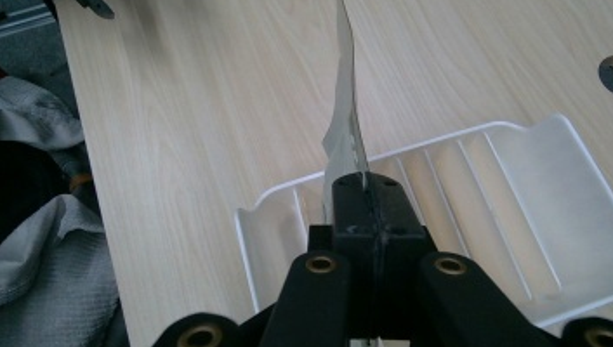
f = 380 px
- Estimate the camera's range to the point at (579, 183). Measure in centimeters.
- roughly 25.2 centimeters
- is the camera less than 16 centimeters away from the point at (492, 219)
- no
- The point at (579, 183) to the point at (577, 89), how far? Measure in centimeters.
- roughly 15.9 centimeters
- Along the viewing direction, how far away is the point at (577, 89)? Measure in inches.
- roughly 14.1 inches
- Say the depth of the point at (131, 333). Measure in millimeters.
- roughly 314 millimeters
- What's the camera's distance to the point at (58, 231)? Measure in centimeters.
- roughly 40.5 centimeters
